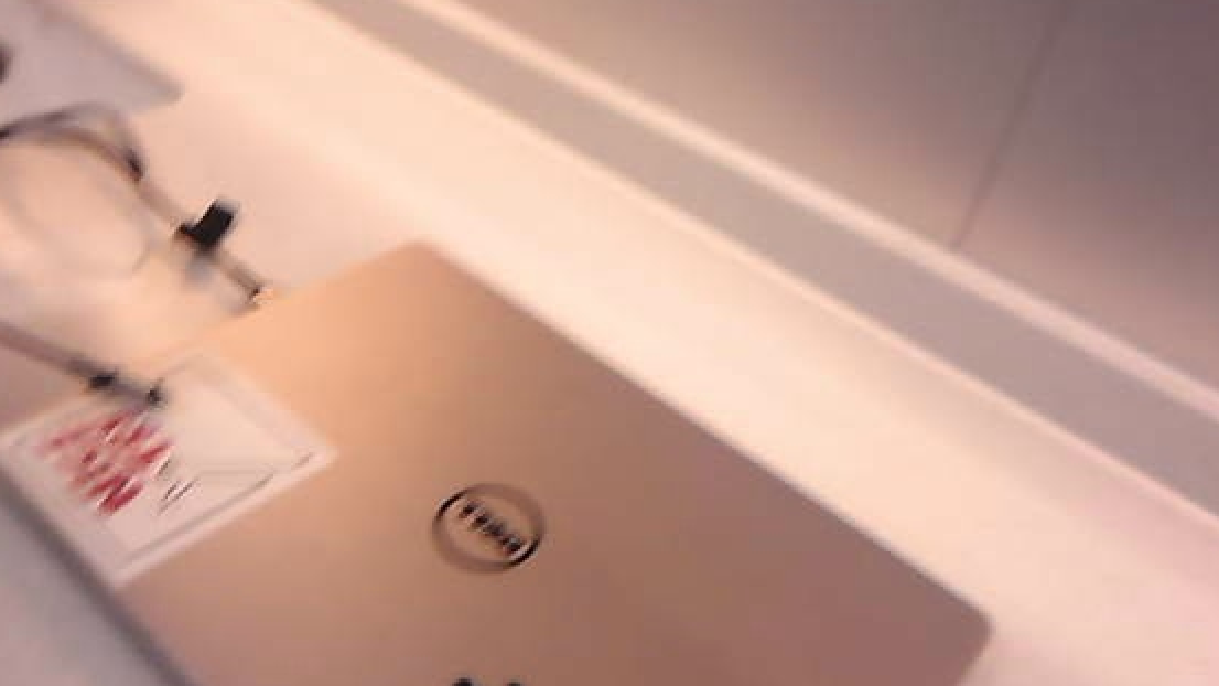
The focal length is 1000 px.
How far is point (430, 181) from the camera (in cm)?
60.4
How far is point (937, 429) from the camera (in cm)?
49.9
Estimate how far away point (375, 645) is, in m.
0.334
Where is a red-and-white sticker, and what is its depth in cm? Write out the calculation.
Location: (157, 453)
Edge pixels: (44, 519), (264, 392)
Span in pixels = √((264 - 44)² + (519 - 392)²) = 254 px
Real span ≈ 9.3 cm
Depth = focal length · real span / span in pixels = 1000 · 9.3 / 254 = 36.6 cm
